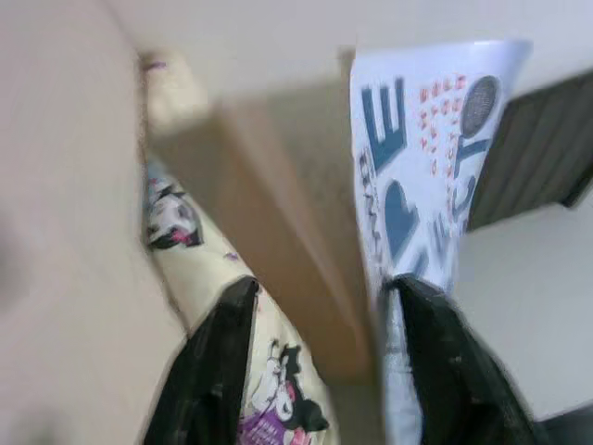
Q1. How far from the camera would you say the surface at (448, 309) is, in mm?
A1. 85 mm.

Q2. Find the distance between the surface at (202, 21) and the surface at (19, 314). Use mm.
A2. 744 mm.

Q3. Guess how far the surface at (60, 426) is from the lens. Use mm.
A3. 270 mm.

